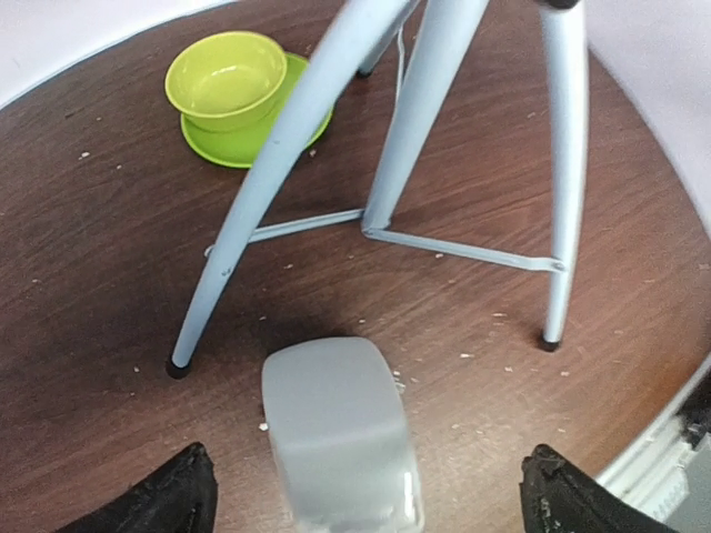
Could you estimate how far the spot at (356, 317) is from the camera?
That's 31 centimetres.

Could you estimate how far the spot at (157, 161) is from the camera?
That's 32 centimetres.

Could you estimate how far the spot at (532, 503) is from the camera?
That's 8 centimetres.

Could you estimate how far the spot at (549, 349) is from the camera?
That's 32 centimetres.

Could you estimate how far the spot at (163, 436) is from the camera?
That's 26 centimetres.

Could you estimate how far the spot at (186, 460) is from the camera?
That's 8 centimetres.

